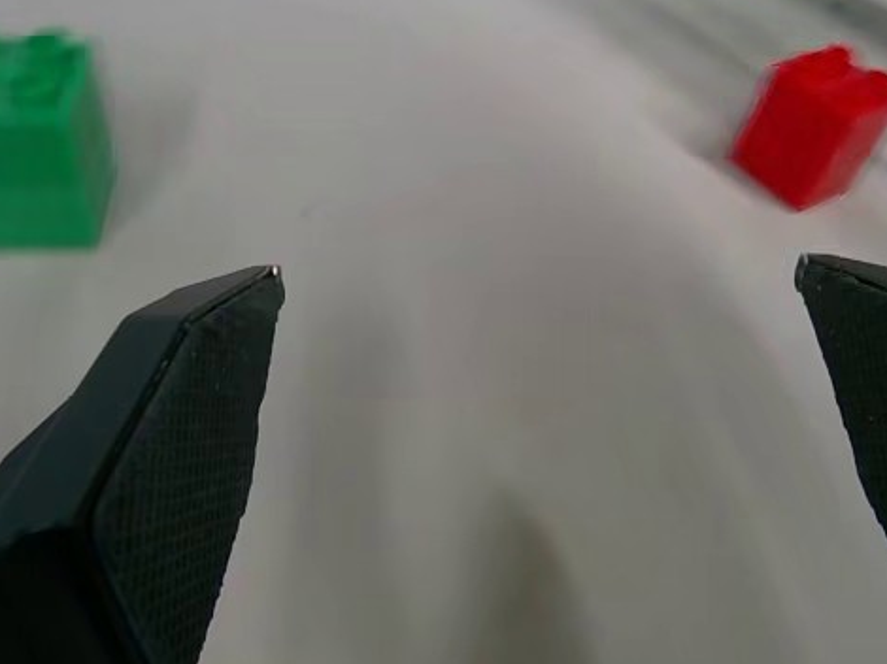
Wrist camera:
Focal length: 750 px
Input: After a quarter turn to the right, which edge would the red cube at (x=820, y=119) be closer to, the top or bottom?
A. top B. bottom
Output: B
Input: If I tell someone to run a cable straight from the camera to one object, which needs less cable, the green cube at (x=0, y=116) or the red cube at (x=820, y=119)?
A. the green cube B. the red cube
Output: A
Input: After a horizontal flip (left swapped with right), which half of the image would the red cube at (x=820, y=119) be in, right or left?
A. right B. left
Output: B
